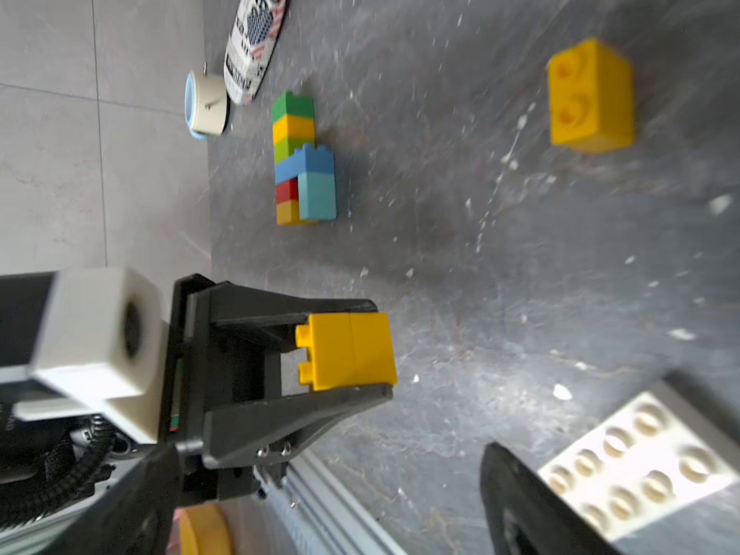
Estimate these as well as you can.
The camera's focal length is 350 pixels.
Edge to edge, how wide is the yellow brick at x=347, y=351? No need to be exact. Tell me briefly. Looks like 4 cm.
